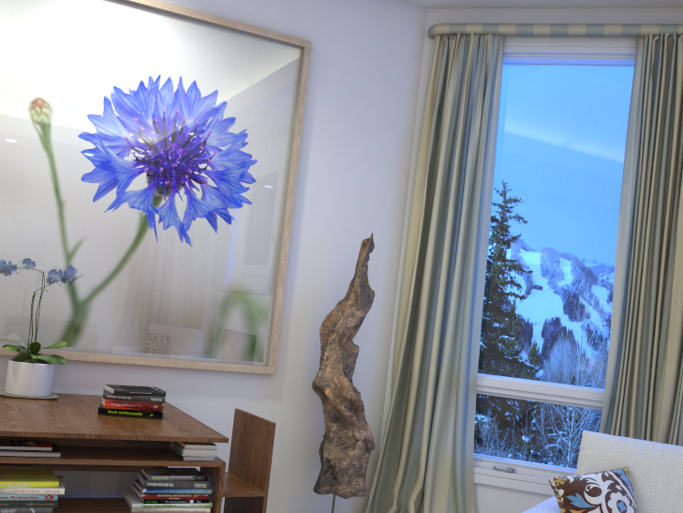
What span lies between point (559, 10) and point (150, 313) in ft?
7.37

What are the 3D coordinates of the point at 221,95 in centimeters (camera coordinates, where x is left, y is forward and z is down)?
(50, 353, -67)

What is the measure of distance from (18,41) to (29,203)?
604mm

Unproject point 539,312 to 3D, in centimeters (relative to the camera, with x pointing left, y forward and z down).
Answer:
(-90, 375, 26)

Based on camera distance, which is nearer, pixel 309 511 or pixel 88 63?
pixel 88 63

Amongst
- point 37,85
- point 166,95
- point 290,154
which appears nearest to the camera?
point 37,85

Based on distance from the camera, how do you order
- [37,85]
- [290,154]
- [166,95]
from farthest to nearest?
[290,154], [166,95], [37,85]

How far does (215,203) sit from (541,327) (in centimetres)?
155

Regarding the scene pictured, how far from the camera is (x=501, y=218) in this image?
3.85 m

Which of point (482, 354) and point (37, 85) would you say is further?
point (482, 354)

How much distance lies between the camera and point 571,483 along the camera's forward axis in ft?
8.83

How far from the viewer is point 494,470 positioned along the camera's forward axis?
144 inches

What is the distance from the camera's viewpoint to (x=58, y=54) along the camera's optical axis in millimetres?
3252

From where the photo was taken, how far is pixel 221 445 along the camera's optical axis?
351cm

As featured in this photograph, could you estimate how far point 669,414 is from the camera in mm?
3365

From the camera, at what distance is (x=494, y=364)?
3.79 m

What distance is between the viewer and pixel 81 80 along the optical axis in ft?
10.8

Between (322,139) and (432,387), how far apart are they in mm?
1212

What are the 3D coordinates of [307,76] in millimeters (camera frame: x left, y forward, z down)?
(147, 3675, -783)

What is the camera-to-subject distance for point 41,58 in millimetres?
3225

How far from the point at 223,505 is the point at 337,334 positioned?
881 millimetres

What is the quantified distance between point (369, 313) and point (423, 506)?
0.90 meters

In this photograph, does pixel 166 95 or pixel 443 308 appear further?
pixel 443 308
